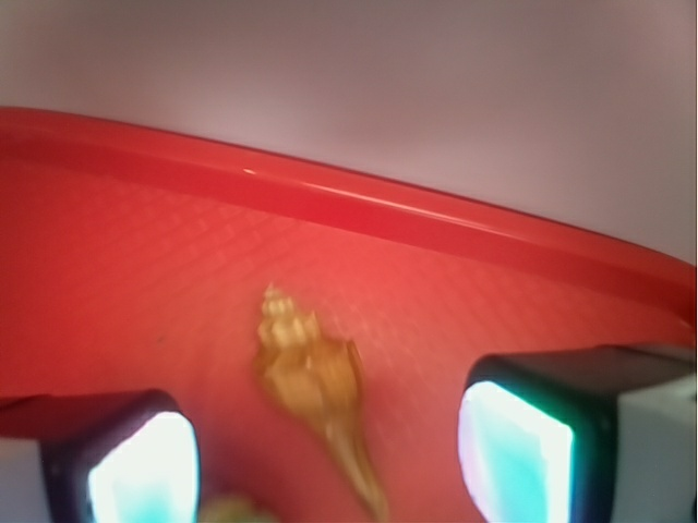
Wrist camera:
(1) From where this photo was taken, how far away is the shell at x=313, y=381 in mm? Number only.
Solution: 124
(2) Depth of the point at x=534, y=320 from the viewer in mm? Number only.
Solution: 146
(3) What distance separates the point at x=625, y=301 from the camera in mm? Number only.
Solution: 154
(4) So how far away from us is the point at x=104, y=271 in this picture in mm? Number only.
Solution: 139
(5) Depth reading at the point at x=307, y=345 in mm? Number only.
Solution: 131
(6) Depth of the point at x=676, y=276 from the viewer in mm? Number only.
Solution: 149
